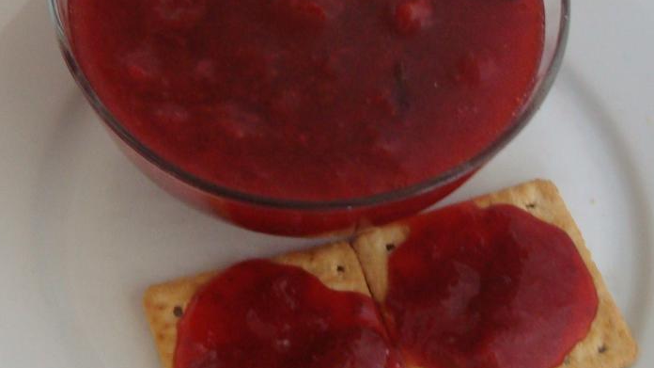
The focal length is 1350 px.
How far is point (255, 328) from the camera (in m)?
0.313
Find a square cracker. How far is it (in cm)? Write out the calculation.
Pixel: (575, 366)
Edges: (369, 286), (633, 341)
Apparent size = √((633 - 369)² + (341 - 286)²) = 270 px
Actual size ≈ 6.4 cm
Depth = focal length · actual size / apparent size = 1350 · 6.4 / 270 = 32.0 cm
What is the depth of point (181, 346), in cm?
31.5
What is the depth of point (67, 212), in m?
0.335
